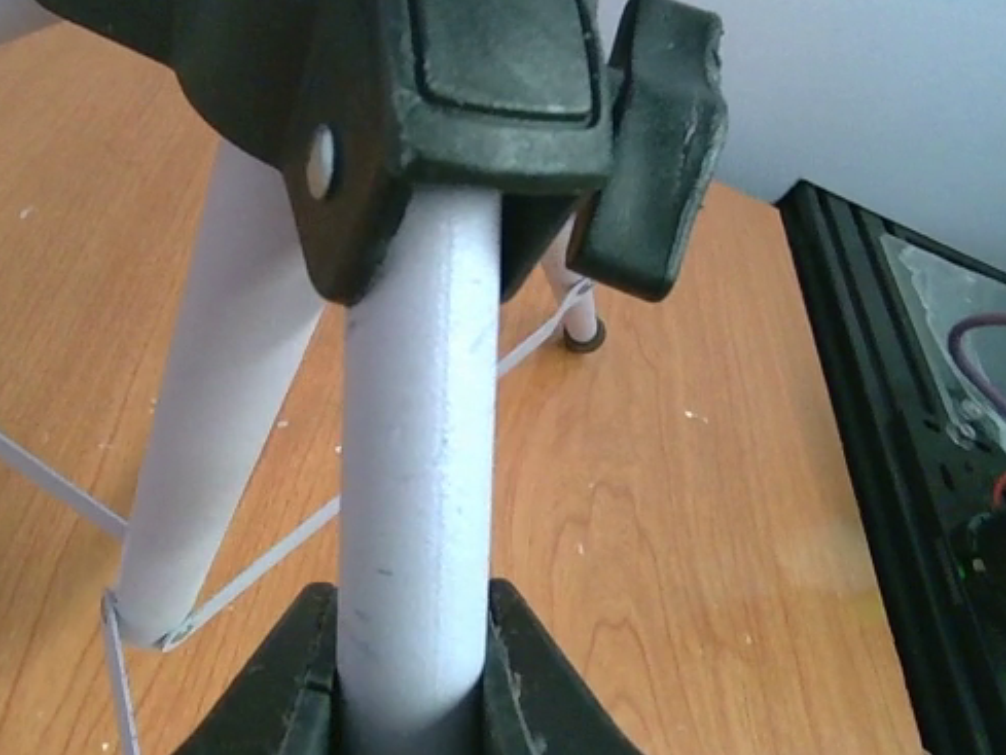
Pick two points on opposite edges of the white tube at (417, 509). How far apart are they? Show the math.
Real span ≈ 1.2 cm
Edges: (342, 507), (490, 512)
Span in the image = √((490 − 342)² + (512 − 507)²) = 148 px
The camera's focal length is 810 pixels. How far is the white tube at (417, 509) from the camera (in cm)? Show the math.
Distance = focal length × real span / span in the image = 810 × 1.2 / 148 = 6.6 cm
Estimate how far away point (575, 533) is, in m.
0.321
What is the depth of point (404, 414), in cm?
6.1
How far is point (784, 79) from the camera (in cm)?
54.2
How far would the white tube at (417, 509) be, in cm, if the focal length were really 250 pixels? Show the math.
Distance = focal length × real span / span in the image = 250 × 1.2 / 148 = 2.0 cm
